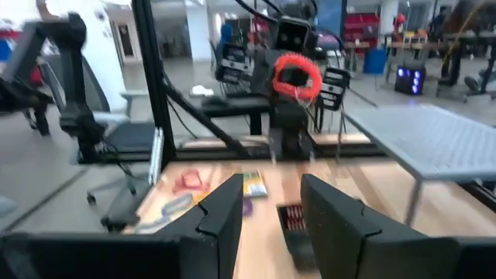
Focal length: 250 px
- width across the blue bin at 376,56: 0.4 meters
- lens-to-blue bin at 376,56 distance: 5.0 meters
- Euclidean the orange coil at 290,58–the blue bin at 376,56: 5.6 meters
